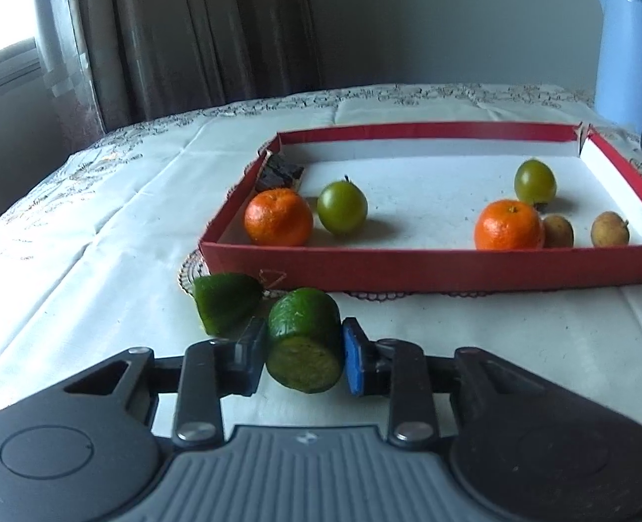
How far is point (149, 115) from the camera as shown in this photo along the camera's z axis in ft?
2.343

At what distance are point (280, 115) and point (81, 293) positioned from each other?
1.219ft

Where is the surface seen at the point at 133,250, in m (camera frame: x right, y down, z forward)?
(-0.151, -0.007, 0.273)

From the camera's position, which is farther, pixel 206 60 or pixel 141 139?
pixel 206 60

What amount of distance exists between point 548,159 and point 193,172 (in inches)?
14.60

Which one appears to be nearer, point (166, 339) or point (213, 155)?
point (166, 339)

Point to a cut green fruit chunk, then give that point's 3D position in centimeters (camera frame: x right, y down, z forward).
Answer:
[304,350], at (-0.5, 3.1, 12.7)

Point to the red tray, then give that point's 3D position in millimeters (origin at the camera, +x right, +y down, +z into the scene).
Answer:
(441, 263), at (61, 2, 180)

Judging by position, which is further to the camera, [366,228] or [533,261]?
[366,228]

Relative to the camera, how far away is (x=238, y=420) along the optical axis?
152mm

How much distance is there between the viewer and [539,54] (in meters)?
0.863

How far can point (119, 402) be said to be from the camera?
0.067m

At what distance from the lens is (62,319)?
0.706ft

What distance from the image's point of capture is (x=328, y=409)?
153 mm

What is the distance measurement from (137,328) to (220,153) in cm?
27.2

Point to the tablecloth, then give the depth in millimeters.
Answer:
(68,243), 298 millimeters

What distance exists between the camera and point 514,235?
182 millimetres

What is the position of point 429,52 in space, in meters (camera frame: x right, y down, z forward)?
(0.358, -0.664, 1.027)

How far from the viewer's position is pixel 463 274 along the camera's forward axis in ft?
0.603

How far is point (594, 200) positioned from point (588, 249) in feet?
0.423
